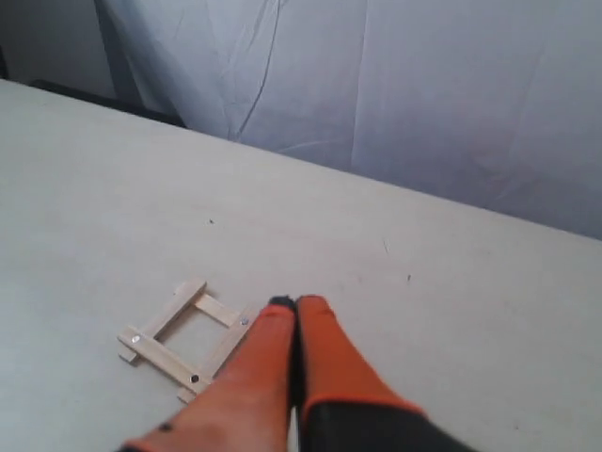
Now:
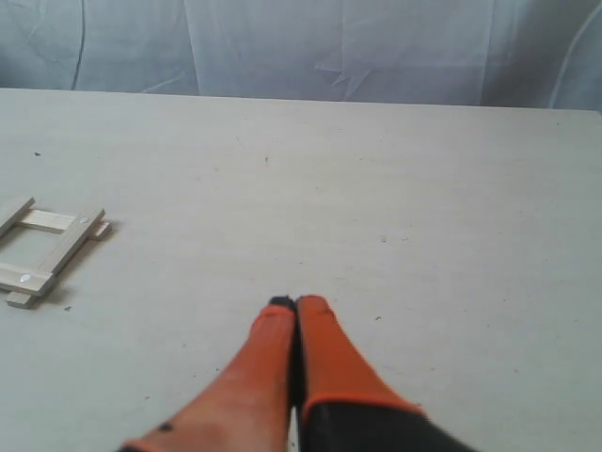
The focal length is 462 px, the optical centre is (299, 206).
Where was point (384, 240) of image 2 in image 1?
[516, 426]
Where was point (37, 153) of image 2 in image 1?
[211, 221]
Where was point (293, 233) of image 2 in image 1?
[425, 387]
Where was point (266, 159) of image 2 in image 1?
[409, 278]
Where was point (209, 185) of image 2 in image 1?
[351, 298]
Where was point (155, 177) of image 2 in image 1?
[305, 275]
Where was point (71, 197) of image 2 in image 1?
[233, 281]
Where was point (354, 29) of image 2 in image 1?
[527, 137]
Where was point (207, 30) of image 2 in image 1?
[374, 107]
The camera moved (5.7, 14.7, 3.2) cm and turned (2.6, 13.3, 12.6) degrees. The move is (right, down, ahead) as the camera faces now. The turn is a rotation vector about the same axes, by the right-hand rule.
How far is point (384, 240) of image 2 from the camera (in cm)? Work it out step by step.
Match in image 1: (516, 426)
Lens distortion: small
With the camera's turn undone = (516, 426) rotated by (-2.6, -13.3, -12.6) degrees = (440, 393)
Disparity in y = 393 - 240 = 153 px
Pixels from centre = 393 - 206 = 187 px
Depth = (focal length * move down - pixels from centre * move ahead) / disparity = (462 * 14.7 - 187 * 3.2) / 153 = (6791.4 - 598.4) / 153 = 6193 / 153 = 40.5 cm
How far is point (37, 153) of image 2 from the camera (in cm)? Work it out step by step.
Match in image 1: (211, 221)
Lens distortion: small
With the camera's turn undone = (211, 221) rotated by (-2.6, -13.3, -12.6) degrees = (101, 277)
Disparity in y = 277 - 153 = 124 px
Pixels from centre = 277 - 206 = 71 px
Depth = (focal length * move down - pixels from centre * move ahead) / disparity = (462 * 14.7 - 71 * 3.2) / 124 = (6791.4 - 227.2) / 124 = 6564.2 / 124 = 52.9 cm
